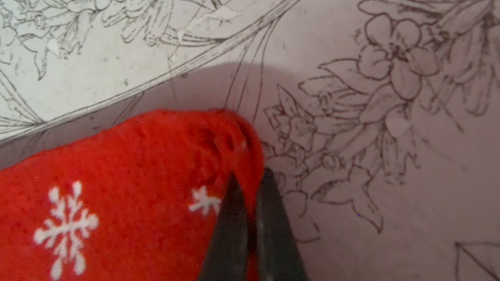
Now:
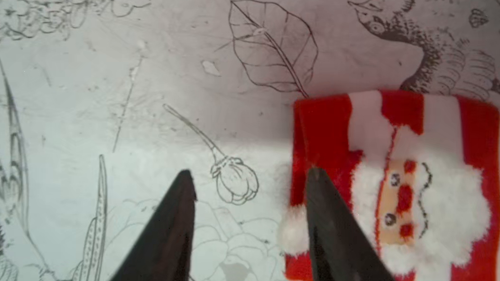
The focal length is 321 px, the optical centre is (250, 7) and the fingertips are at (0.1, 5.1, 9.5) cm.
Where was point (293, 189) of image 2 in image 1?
out of view
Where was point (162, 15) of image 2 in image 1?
[339, 257]
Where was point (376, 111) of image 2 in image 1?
out of view
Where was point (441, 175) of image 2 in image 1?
out of view
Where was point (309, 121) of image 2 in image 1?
out of view
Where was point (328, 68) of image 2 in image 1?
out of view
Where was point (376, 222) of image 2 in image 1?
out of view
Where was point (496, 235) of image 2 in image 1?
out of view
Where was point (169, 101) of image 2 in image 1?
out of view
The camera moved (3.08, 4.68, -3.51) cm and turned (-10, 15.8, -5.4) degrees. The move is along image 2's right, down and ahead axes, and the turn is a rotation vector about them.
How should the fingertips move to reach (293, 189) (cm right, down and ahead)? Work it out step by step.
Same point in image 1: out of view, so can't triangulate
Depth by eye ~ 14.0 cm
Right of the camera ~ 1.9 cm
Down from the camera ~ 7.4 cm
Offset = (right, down, depth) - fingertips = (1.9, 7.4, 14.0) - (0.1, 5.1, 9.5) = (1.8, 2.3, 4.5) cm
Would closing now pinch that exact spot? no
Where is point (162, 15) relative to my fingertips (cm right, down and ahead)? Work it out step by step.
Same point in image 1: (339, 257)
Lens distortion: small
Without the rotation = (339, 257) rotated by (10, -15.8, 5.4) degrees = (226, 174)
Parallax in y = 174 - 15 = 159 px
Pixels from centre = 174 - 7 = 167 px
Depth = (focal length * move down - pixels from centre * move ahead) / parallax = (321 * 4.68 - 167 * (-3.51)) / 159 = (1502.28 - (-586.17)) / 159 = 2088.45 / 159 = 13.1 cm
Right of the camera = (x - centre x) * depth / focal length = (162 - 250) * 13.1 / 321 = -3.6 cm
Down from the camera = (y - centre y) * depth / focal length = (15 - 7) * 13.1 / 321 = 0.3 cm
Offset = (right, down, depth) - fingertips = (-3.6, 0.3, 13.1) - (0.1, 5.1, 9.5) = (-3.7, -4.8, 3.6) cm
Would closing now pinch that exact spot? no
